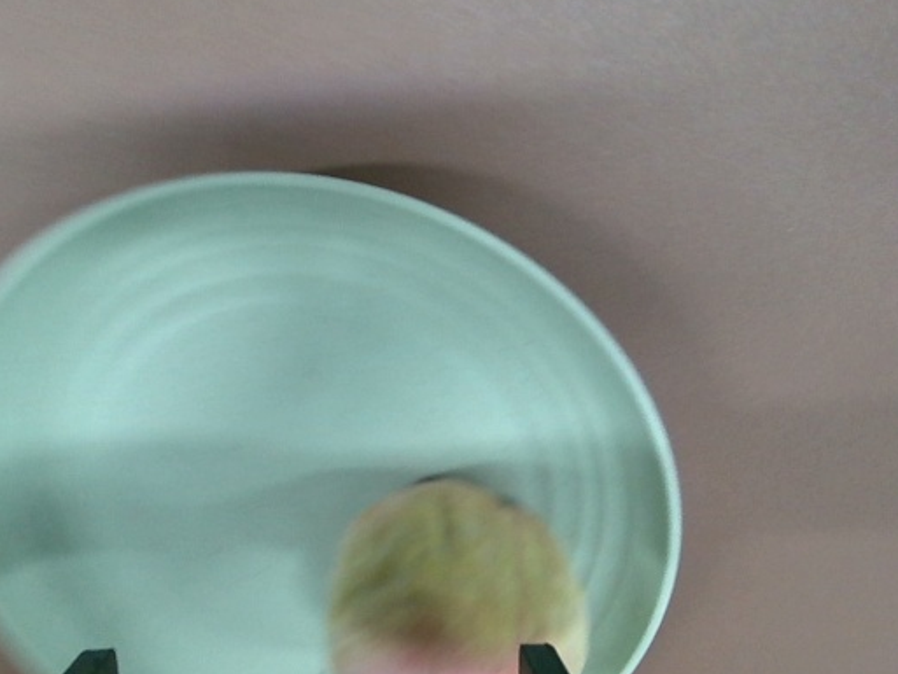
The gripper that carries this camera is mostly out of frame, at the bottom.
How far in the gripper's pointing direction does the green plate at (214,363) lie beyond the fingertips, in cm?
4.9 centimeters
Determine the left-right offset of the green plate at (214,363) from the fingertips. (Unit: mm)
left 34 millimeters
